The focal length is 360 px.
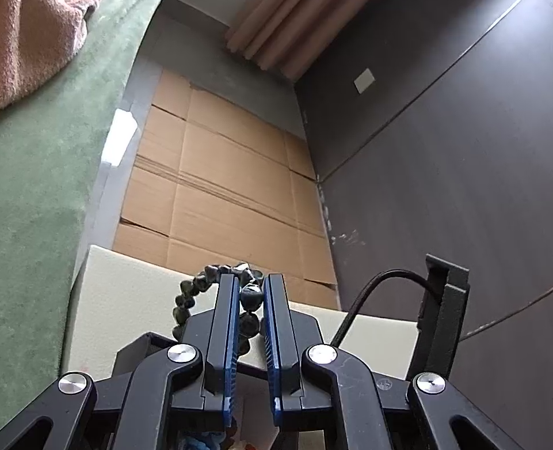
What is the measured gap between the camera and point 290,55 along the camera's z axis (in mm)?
1512

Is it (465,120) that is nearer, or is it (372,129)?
(465,120)

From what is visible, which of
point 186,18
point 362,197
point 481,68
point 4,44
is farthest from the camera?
point 186,18

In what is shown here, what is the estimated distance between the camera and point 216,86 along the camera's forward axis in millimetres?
1275

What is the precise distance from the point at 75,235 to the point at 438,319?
0.242 meters

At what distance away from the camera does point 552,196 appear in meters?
0.622

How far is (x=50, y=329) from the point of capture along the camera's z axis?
181 millimetres

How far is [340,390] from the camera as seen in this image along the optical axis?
71 mm

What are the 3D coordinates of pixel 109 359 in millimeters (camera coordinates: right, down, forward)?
(-103, 87, 194)

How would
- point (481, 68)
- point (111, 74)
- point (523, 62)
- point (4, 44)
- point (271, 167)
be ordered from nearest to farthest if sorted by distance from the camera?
1. point (4, 44)
2. point (111, 74)
3. point (523, 62)
4. point (481, 68)
5. point (271, 167)

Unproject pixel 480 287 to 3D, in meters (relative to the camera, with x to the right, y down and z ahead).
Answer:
(0.478, 0.155, 0.723)

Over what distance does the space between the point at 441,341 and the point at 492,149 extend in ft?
2.652

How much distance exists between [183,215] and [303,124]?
880mm

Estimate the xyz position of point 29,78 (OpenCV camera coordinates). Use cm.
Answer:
(-21.0, -12.2, 23.0)

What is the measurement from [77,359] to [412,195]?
37.60 inches

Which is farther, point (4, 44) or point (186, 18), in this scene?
point (186, 18)

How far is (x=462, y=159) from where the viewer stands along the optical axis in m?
0.855

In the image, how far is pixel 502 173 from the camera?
2.443 ft

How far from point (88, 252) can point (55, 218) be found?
0.116ft

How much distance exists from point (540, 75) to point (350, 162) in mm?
723

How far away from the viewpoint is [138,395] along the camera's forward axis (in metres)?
0.066

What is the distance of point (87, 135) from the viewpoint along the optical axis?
273 mm
